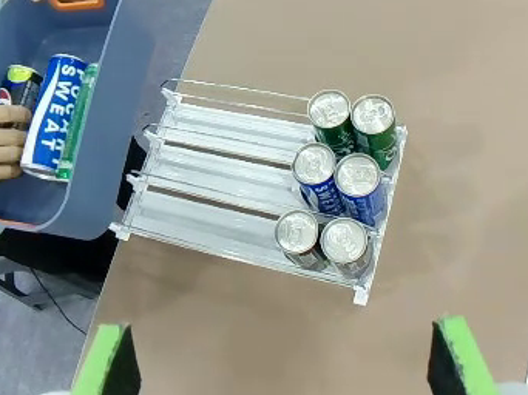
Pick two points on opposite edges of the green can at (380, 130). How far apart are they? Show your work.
Actual span ~ 4.5 cm
Endpoints: (357, 136), (394, 127)
Span in the image = sqrt((394 - 357)**2 + (136 - 127)**2) = 38 px
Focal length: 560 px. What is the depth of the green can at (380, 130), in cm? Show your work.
Depth = focal length * actual span / span in the image = 560 * 4.5 / 38 = 66.3 cm
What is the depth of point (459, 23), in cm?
82.5
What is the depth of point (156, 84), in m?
2.038
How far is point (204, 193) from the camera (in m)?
0.796
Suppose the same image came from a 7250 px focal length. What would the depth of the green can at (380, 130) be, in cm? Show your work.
Depth = focal length * actual span / span in the image = 7250 * 4.5 / 38 = 858.6 cm
